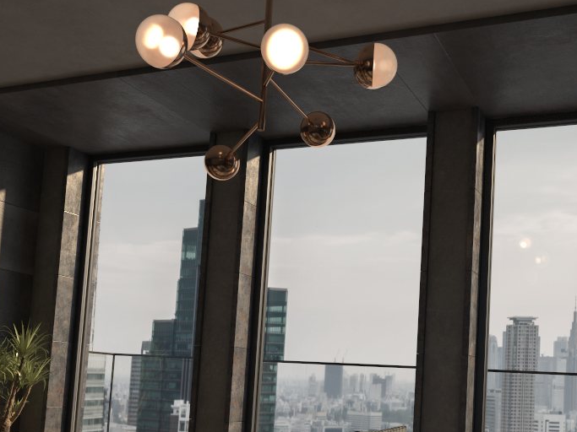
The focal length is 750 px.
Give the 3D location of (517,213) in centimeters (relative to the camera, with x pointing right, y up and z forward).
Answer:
(169, 2, 545)

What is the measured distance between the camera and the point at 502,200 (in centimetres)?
552

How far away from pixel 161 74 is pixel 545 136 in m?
2.78

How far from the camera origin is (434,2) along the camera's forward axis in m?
4.23

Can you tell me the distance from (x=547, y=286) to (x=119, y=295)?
384cm

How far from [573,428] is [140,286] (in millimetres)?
3945

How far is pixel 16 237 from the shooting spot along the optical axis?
276 inches

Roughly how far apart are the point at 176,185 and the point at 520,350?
11.2ft

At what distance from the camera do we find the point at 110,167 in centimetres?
735

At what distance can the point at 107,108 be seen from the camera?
616 centimetres

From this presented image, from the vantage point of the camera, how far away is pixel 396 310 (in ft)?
18.7

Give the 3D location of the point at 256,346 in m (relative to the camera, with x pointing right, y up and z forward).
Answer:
(-0.27, -1.08, 6.15)

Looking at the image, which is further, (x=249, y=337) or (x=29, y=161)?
(x=29, y=161)

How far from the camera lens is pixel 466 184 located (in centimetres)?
540

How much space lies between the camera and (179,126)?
6.43m

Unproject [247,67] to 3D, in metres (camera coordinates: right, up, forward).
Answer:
(-0.26, 0.97, 5.16)

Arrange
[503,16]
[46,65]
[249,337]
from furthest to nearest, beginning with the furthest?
[249,337], [46,65], [503,16]

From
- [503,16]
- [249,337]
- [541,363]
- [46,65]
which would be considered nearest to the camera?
[503,16]

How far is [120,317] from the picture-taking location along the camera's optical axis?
6917 millimetres

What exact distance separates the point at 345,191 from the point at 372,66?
2.82 meters

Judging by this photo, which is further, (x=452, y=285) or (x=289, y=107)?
(x=289, y=107)

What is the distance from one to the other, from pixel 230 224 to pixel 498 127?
2267mm

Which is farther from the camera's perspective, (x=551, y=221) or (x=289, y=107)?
(x=289, y=107)
